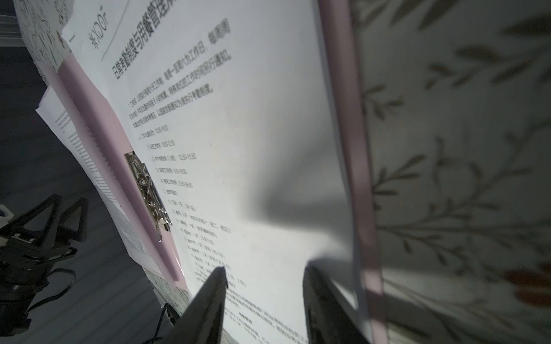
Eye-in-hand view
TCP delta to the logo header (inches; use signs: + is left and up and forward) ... [+4.0, +4.2, +3.4]
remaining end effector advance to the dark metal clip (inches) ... 4.4
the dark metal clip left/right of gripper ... left
